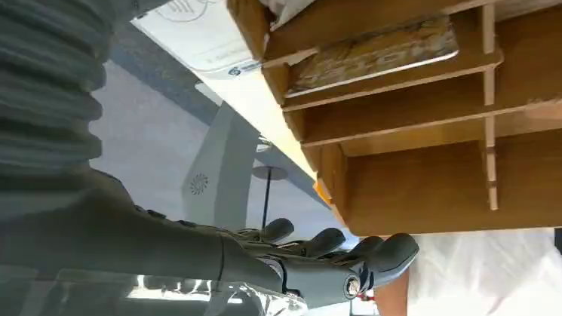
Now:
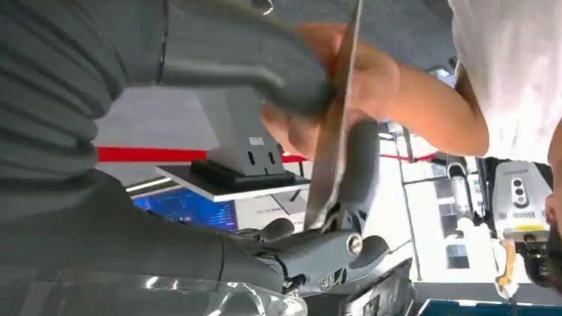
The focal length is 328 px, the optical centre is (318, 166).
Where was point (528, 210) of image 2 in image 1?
out of view
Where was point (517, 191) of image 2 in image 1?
out of view
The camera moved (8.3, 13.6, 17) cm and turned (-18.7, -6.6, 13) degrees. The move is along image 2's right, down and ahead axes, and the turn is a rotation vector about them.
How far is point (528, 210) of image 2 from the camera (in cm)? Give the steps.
Match in image 1: out of view, so can't triangulate
Depth by eye: about 146.9 cm
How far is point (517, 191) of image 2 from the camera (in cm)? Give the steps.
Match in image 1: out of view, so can't triangulate
Depth by eye: about 150.0 cm
